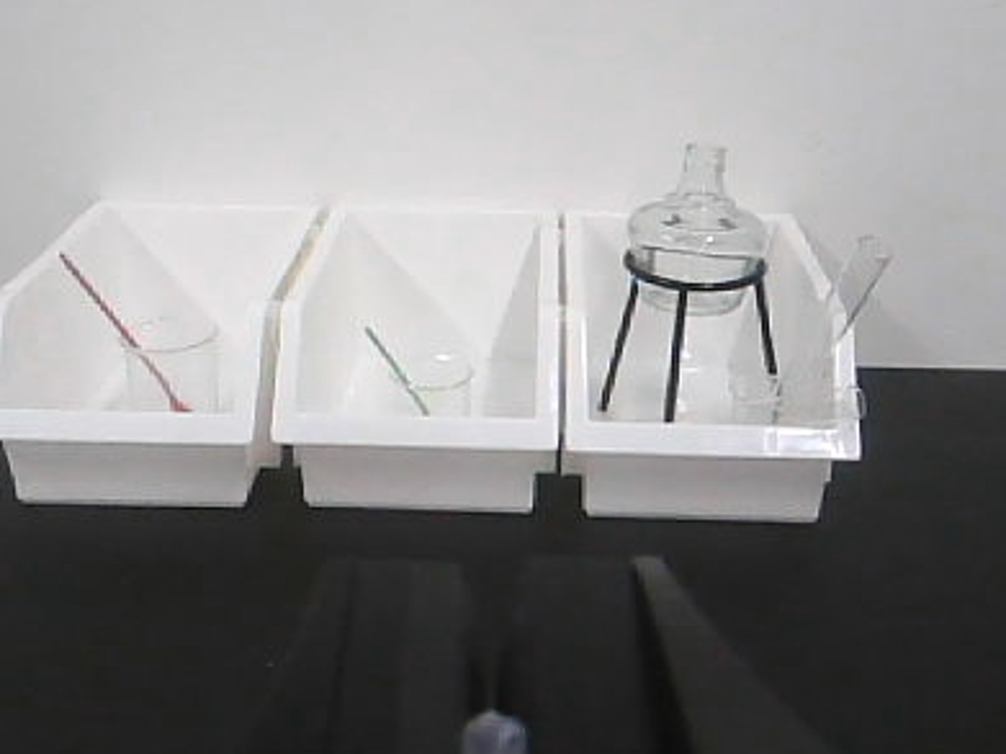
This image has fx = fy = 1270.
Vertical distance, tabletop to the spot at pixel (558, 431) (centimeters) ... 6
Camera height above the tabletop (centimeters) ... 37
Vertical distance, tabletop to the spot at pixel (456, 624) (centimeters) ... 31
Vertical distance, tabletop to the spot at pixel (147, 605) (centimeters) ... 0
